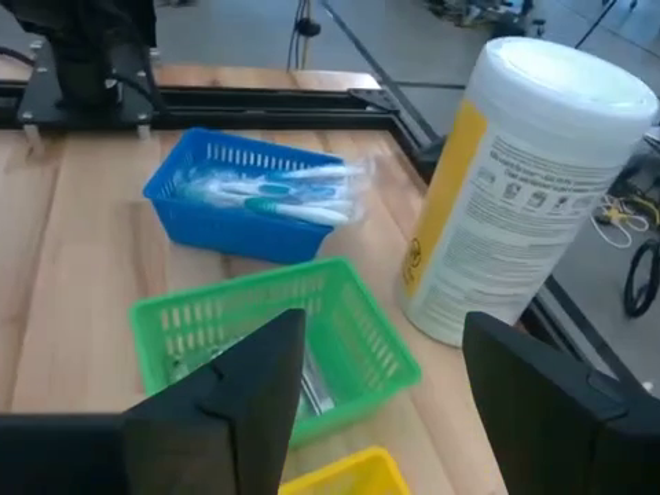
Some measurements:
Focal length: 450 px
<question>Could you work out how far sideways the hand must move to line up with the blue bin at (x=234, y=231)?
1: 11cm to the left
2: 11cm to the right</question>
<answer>1</answer>
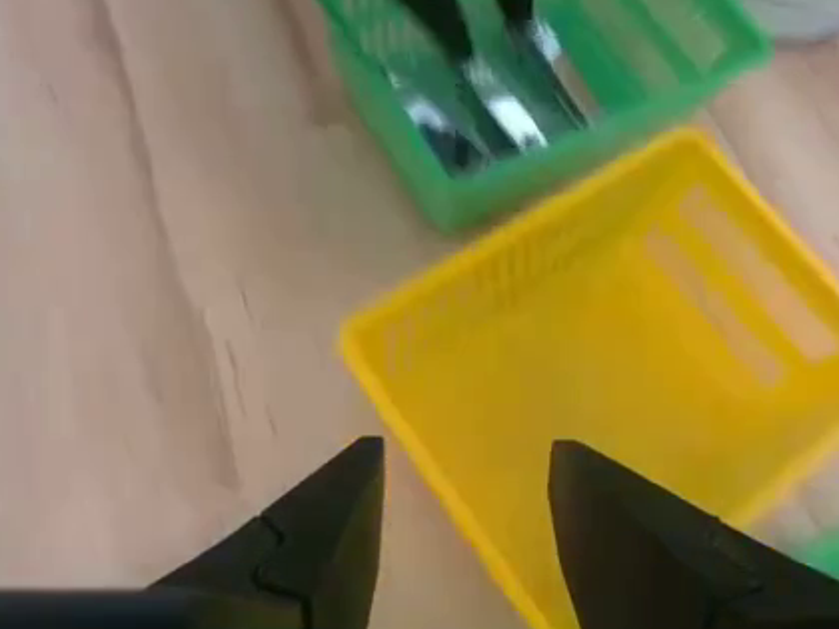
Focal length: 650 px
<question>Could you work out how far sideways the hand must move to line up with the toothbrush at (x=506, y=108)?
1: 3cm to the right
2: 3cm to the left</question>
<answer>1</answer>
